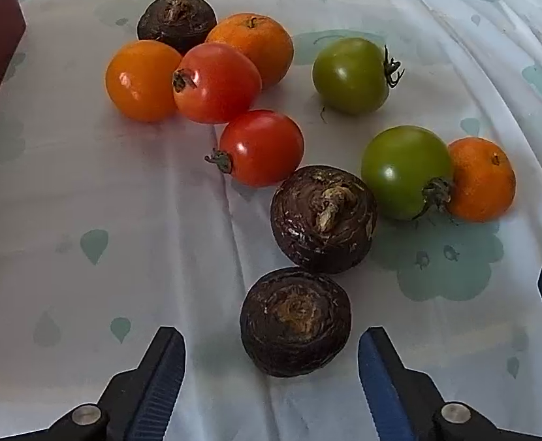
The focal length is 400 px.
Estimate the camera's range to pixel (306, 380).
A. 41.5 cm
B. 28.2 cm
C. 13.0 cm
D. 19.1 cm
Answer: C
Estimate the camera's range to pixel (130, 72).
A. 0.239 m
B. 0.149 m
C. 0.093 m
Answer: B
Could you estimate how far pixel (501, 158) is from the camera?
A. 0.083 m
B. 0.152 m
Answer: B
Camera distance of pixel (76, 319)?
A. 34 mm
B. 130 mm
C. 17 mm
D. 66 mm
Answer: B
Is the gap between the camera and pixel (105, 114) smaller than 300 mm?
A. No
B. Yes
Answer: B
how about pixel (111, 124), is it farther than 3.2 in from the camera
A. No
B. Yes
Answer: B
